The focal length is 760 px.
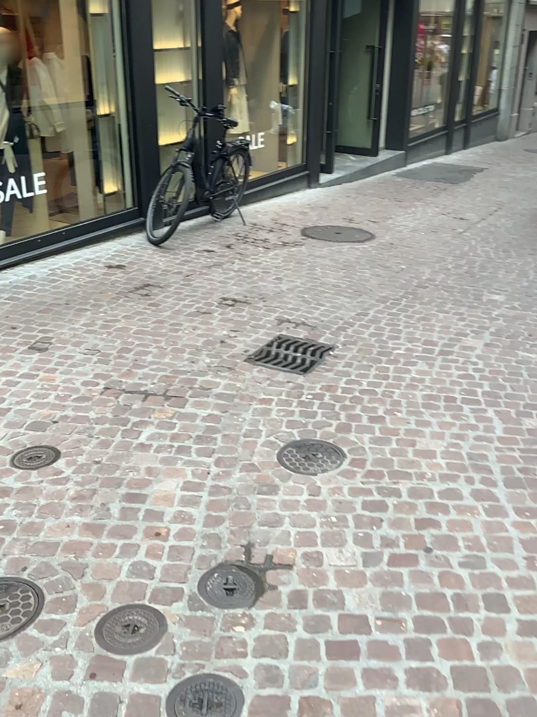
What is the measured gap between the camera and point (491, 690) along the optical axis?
2.06 metres

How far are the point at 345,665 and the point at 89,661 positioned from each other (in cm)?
72

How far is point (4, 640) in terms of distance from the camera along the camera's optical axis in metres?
2.23

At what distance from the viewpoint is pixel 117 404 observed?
369cm

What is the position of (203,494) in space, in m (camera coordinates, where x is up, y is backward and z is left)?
(-0.52, -2.96, 0.25)

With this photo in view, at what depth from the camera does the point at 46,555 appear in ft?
8.51

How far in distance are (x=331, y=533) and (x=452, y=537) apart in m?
0.43

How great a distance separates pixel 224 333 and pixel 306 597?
7.97 feet

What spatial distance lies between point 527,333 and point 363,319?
1.02 meters

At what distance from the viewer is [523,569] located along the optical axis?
8.27 ft

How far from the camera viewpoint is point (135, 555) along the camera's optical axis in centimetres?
260

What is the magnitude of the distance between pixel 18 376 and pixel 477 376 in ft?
7.94

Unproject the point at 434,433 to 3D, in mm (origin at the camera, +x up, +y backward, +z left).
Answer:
(-338, -3434, -753)

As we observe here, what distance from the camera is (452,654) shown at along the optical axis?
2.18 meters

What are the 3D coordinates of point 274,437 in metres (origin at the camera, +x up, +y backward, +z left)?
(-0.35, -3.41, -0.03)

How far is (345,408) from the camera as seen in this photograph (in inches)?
145

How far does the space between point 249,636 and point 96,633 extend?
449 mm

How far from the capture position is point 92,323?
4743mm
